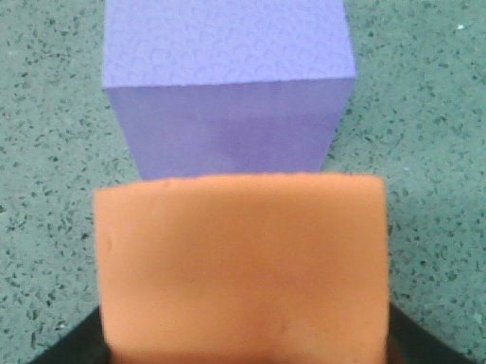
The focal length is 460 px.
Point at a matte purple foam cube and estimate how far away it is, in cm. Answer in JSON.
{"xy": [220, 85], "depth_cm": 10.9}
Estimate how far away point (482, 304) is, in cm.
14.9
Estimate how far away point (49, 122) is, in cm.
17.3
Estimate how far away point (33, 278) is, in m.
0.150
